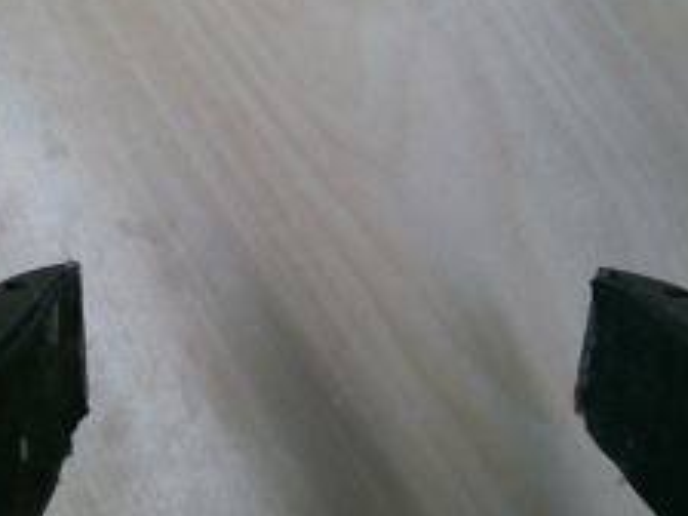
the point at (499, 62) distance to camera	134 mm
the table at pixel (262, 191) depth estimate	133 mm
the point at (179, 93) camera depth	135 mm
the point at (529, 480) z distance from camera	129 mm
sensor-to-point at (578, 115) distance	133 mm
